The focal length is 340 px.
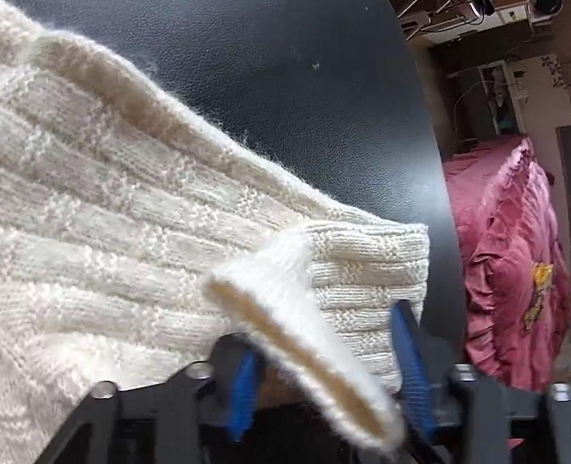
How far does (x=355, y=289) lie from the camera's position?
0.170m

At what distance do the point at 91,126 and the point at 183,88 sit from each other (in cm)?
5.8

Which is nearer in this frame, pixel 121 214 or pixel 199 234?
pixel 121 214

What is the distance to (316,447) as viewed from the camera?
18.4cm

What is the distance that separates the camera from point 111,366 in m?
0.103

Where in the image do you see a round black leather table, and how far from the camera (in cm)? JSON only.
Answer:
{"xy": [196, 0], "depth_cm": 15.0}

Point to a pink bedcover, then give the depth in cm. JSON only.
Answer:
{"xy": [506, 245], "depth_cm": 68.4}

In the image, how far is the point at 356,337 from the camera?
16.6 centimetres

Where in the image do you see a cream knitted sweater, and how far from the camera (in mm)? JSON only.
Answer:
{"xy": [61, 218], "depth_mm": 100}

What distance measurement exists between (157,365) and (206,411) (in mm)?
55

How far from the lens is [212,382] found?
0.081 metres

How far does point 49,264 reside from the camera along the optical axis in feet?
0.314

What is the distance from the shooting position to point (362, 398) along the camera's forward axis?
0.093 metres

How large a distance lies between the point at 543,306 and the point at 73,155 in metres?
1.146

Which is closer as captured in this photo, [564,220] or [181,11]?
[181,11]

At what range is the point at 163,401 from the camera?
70mm

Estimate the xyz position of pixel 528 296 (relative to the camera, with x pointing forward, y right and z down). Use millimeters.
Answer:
(691, 624, 179)

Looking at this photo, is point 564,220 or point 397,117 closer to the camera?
point 397,117

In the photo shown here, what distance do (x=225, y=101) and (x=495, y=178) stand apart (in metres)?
1.052

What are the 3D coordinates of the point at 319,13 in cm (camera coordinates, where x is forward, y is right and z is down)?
(22.3, 2.2, -17.2)
